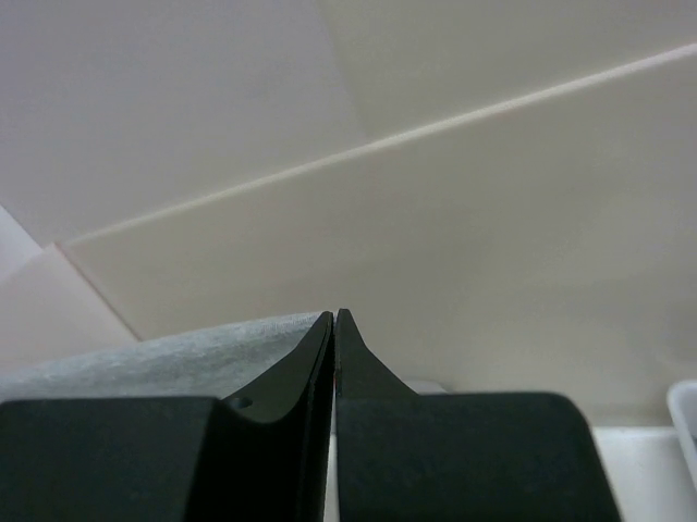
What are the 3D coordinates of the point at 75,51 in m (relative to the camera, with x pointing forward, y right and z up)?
(0.548, -0.356, 0.276)

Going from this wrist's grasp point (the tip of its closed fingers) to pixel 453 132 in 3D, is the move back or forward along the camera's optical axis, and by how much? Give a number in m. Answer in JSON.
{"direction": "forward", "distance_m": 0.313}

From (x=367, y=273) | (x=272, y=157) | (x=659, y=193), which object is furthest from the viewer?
(x=367, y=273)

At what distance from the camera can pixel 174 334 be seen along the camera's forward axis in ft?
2.840

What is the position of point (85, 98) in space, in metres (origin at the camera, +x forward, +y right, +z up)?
(0.586, -0.367, 0.231)

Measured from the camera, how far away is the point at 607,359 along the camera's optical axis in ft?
1.943

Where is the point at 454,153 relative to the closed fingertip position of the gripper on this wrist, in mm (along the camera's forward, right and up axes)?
(326, 121, 143)

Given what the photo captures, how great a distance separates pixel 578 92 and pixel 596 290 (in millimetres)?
248

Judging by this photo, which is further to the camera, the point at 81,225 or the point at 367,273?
the point at 81,225

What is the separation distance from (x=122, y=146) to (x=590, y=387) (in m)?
0.780

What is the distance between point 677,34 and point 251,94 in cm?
42.4

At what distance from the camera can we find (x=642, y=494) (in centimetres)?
59.5

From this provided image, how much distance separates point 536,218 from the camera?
0.489 meters

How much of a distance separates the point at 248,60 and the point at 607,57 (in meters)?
0.367

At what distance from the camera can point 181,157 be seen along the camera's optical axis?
23.61 inches

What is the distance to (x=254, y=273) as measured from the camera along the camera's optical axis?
0.684 meters

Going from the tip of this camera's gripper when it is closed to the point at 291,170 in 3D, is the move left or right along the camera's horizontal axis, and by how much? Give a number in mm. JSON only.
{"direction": "left", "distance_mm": 72}

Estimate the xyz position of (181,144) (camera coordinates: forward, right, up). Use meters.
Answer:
(0.586, -0.232, 0.166)

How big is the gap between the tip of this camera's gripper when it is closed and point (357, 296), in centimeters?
50.0

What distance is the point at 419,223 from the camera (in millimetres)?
540

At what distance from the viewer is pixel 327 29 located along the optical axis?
1.450 ft

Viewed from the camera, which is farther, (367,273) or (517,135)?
(367,273)

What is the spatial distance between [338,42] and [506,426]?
48.2cm

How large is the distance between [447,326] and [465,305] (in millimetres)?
54

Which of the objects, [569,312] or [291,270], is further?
[291,270]

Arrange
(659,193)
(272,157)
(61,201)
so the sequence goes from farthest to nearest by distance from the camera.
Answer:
(61,201)
(272,157)
(659,193)

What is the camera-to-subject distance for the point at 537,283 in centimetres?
54.3
